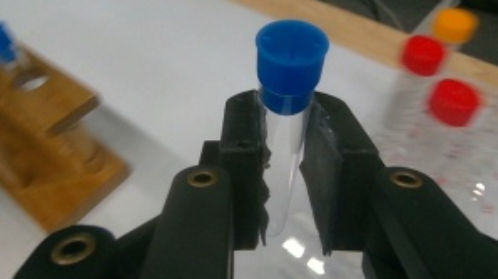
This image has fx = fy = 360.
> The red cap @ x=423, y=52 — how wide is it in reality (millimetres)? Roughly is fine. Tell me briefly.
17 mm
> Report the depth value at the red cap @ x=423, y=52. Answer in millimetres. Roughly is fine. Tell me briefly.
174 mm.
